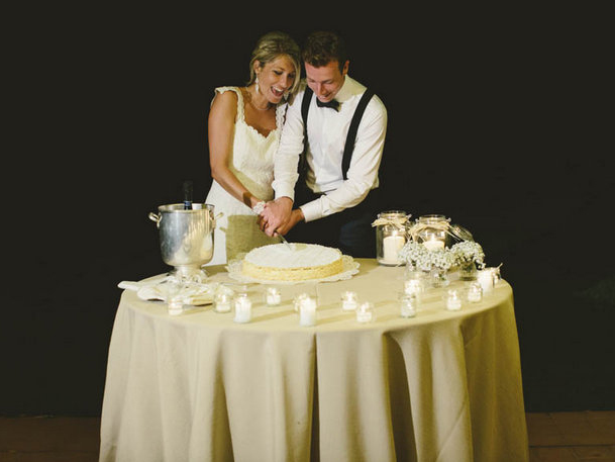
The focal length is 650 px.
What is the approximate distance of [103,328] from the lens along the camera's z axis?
4136mm

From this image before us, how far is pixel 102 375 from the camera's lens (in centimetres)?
357

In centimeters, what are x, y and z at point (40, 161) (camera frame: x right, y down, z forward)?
(-159, -42, 390)

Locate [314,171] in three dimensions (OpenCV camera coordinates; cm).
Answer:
(3, -29, 321)

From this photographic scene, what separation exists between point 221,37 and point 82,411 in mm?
2094

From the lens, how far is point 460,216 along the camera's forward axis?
12.8 feet

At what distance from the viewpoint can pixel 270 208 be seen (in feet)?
9.15

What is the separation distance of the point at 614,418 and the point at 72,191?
3211 mm

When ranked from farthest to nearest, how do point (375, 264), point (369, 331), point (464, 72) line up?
point (464, 72) > point (375, 264) > point (369, 331)

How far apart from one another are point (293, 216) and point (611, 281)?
264 centimetres

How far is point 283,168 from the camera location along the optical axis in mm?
3104

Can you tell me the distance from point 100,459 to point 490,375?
1281mm

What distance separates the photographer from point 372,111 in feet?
9.73

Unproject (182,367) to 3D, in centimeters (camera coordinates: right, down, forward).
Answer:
(-35, 39, 185)

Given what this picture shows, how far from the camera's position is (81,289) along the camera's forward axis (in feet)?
14.9

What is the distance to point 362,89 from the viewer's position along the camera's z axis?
3.04 m

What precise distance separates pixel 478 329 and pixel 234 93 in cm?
173

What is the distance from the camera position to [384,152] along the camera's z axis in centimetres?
370

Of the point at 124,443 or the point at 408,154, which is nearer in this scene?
the point at 124,443

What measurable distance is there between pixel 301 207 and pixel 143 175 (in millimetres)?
1343

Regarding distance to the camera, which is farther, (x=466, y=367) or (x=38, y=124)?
(x=38, y=124)

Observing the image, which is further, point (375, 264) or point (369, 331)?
point (375, 264)

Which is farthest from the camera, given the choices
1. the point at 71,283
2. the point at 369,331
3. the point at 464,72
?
the point at 71,283
